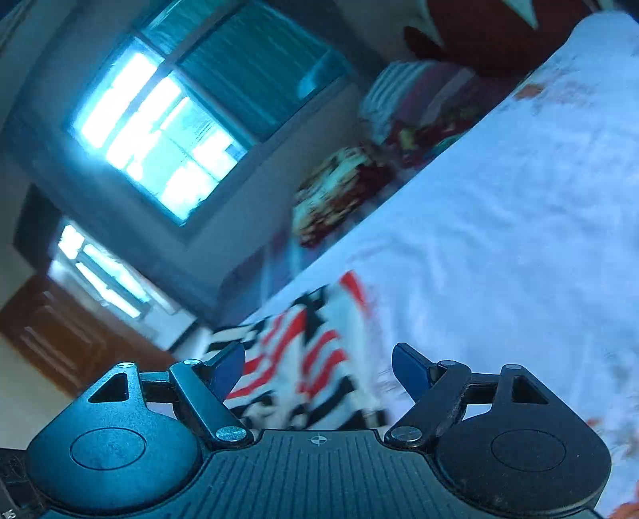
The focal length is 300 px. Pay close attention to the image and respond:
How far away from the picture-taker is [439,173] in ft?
1.26

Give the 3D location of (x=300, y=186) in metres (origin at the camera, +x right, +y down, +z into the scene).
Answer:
(-0.115, -0.503, 1.646)

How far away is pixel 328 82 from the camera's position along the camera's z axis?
158.5 centimetres

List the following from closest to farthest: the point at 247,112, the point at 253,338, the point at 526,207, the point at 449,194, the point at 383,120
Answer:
the point at 526,207 < the point at 449,194 < the point at 253,338 < the point at 383,120 < the point at 247,112

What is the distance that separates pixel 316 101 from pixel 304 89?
17.8 centimetres

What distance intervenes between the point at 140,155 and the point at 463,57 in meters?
2.08

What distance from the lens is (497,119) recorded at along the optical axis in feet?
1.16

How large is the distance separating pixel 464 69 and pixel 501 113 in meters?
0.85

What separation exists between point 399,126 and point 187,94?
4.601 feet

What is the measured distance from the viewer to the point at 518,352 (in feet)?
0.54

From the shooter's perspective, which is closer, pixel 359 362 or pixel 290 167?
pixel 359 362

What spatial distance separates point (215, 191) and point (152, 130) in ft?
2.18

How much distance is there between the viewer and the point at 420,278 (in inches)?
11.15

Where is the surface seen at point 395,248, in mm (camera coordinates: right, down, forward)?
(89, -31, 346)

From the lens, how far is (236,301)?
1578 mm

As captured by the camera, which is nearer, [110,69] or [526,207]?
[526,207]

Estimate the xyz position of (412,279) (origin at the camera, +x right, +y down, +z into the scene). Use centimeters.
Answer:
(9.2, 0.4, 29.0)

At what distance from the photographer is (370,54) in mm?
1398

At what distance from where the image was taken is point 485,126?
0.37m

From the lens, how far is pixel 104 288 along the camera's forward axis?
3431 millimetres

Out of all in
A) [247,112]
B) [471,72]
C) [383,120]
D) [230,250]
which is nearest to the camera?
[471,72]

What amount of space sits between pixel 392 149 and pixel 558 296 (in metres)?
1.16

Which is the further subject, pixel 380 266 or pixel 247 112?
pixel 247 112
